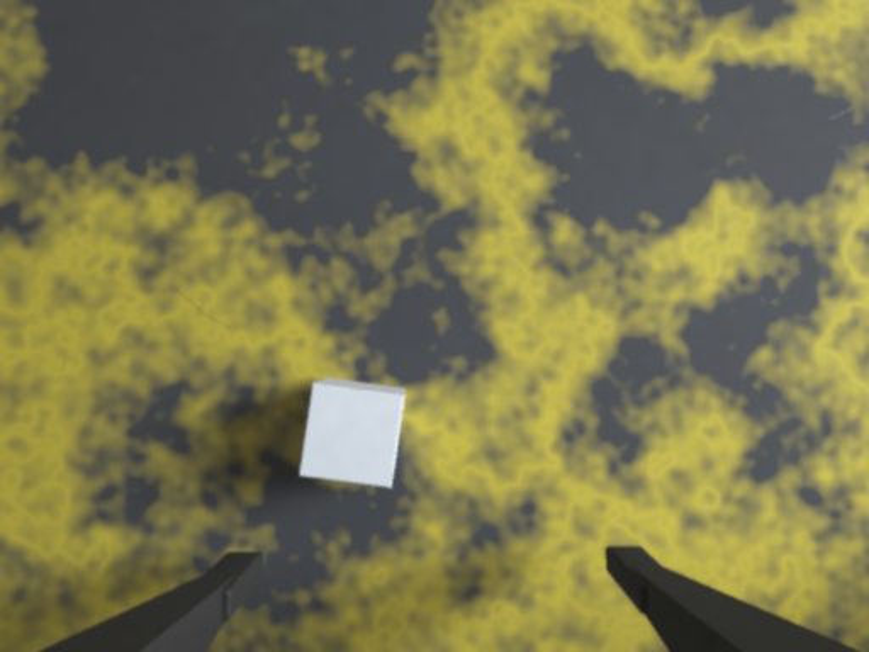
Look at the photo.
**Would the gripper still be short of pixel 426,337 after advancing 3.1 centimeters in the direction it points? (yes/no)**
No

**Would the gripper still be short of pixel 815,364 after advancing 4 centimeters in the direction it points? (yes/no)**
No

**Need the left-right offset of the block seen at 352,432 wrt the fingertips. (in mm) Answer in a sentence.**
Centering the tool tip on the block seen at 352,432 calls for a sideways translation of 22 millimeters to the left.

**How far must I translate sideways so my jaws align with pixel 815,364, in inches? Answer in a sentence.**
Taken left-right from the claw, pixel 815,364 is located 5.0 inches to the right.

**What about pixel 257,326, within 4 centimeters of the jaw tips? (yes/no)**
No

